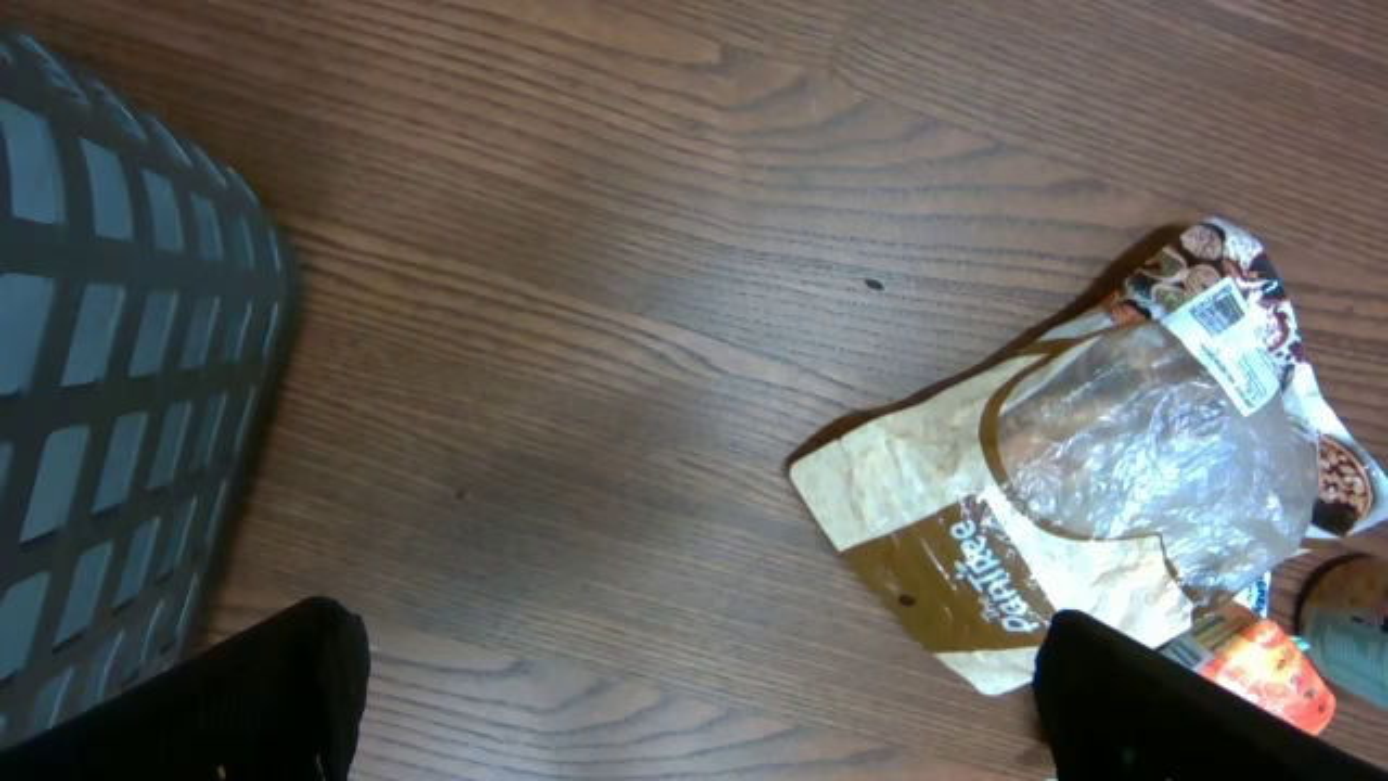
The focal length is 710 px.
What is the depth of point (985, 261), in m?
0.322
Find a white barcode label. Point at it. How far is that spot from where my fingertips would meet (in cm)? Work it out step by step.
Where the fingertips would meet: pixel (689, 642), depth ≈ 9.5 cm
White barcode label: pixel (1211, 324), depth ≈ 28.6 cm
Forward = object depth - fingertip depth = 28.6 - 9.5 = 19.1 cm
Right of the fingertips ≈ 21.2 cm
Down from the fingertips ≈ -6.2 cm
Total distance = sqrt(forward^2 + right^2 + down^2) = sqrt(19.1^2 + 21.2^2 + (-6.2)^2) = 29.2 cm
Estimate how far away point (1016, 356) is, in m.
0.318
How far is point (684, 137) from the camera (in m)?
0.306
